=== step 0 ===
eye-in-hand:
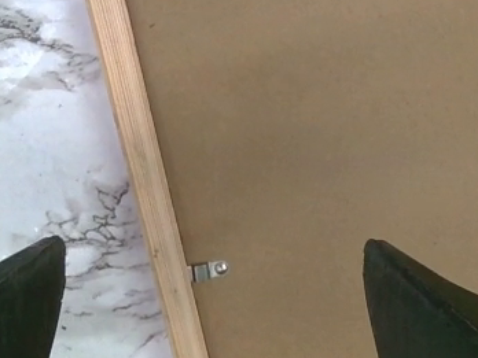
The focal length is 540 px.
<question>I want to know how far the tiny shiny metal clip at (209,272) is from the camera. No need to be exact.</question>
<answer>25 cm</answer>
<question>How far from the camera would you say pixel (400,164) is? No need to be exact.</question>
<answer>26 cm</answer>
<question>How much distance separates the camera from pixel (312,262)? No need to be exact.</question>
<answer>26 cm</answer>
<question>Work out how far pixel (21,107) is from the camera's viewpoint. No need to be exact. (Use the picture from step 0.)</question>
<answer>23 cm</answer>
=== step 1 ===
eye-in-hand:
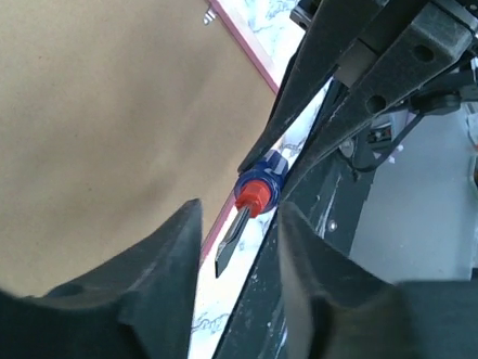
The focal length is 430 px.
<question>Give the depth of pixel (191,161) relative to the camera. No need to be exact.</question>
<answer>32 cm</answer>
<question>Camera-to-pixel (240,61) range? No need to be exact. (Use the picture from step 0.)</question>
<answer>23 cm</answer>
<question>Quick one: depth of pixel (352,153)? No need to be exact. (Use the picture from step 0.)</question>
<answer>25 cm</answer>
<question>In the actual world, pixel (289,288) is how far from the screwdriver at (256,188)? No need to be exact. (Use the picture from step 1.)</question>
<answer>11 cm</answer>
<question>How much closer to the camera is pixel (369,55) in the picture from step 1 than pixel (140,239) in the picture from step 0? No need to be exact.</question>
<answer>8 cm</answer>
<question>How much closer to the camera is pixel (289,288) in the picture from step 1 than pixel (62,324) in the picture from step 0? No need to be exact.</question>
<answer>17 cm</answer>
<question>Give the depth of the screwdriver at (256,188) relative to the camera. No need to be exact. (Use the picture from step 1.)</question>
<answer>19 cm</answer>
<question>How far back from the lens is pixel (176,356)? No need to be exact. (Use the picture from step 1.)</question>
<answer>9 cm</answer>
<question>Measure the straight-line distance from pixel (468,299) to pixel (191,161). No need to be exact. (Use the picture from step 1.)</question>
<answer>29 cm</answer>
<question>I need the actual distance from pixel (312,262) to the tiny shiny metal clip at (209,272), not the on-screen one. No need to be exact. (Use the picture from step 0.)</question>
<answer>5 cm</answer>
